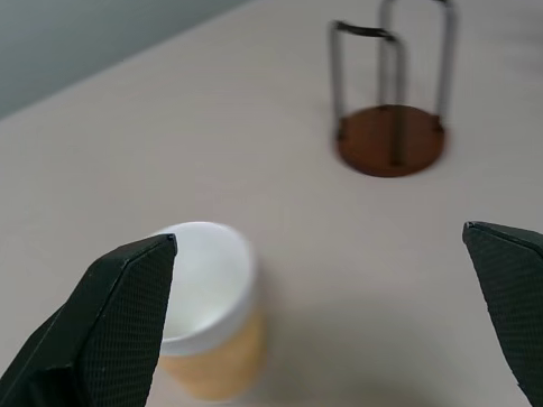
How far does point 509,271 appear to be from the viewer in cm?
8.6

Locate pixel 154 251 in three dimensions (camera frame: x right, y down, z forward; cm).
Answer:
(-2.4, 1.0, 9.0)

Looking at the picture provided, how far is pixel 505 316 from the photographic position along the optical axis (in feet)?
0.290

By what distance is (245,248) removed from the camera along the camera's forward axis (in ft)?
0.724

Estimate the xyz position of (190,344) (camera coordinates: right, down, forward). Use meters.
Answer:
(-0.037, 0.064, 0.201)

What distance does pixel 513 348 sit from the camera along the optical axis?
0.086m

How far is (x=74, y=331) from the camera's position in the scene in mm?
64

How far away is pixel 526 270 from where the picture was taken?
80 mm

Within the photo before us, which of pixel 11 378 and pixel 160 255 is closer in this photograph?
pixel 11 378

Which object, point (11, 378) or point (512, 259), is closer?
point (11, 378)

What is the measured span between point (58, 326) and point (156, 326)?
2.7 cm

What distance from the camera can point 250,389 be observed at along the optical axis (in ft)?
0.835

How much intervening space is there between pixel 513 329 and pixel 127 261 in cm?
7.4

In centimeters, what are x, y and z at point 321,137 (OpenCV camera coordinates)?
(4.5, -6.1, 40.3)

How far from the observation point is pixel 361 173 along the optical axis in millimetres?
363

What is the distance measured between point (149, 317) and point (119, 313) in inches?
0.57

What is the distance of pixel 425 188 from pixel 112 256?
29.7 centimetres

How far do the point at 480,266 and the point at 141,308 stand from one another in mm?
73

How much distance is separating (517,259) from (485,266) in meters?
0.014

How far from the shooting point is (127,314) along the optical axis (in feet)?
0.246
